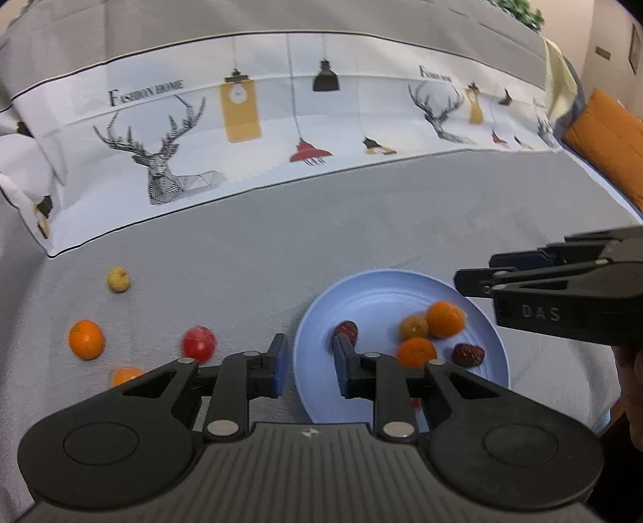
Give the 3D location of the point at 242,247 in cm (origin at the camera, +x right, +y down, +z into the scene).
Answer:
(-8.3, -2.6, 34.8)

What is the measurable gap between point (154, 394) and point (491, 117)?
0.97 meters

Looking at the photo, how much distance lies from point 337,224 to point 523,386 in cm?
30.0

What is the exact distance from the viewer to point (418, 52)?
51.7cm

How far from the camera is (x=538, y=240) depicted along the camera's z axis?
0.40m

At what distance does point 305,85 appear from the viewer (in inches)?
18.87

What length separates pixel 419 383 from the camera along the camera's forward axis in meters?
0.09

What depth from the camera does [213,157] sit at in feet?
1.50

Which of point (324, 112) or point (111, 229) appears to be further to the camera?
point (324, 112)

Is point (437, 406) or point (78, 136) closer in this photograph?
point (437, 406)

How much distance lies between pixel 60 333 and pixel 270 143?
440mm

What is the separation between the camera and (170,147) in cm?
42.9

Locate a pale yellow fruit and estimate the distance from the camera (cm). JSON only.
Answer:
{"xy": [118, 279], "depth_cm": 27.4}

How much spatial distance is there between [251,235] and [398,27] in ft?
1.82

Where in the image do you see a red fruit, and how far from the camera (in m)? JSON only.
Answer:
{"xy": [198, 343], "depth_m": 0.235}

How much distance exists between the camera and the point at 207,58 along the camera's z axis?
0.39 metres

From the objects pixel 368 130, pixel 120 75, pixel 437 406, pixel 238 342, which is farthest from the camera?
pixel 368 130

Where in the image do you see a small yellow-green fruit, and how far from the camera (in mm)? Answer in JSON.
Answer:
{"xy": [413, 327], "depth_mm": 258}

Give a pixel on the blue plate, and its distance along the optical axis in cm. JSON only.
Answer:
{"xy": [362, 298], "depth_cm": 29.5}

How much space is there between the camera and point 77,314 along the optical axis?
257 mm

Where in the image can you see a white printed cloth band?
(256,133)

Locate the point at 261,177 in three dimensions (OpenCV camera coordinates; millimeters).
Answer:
(-82, -144, 452)
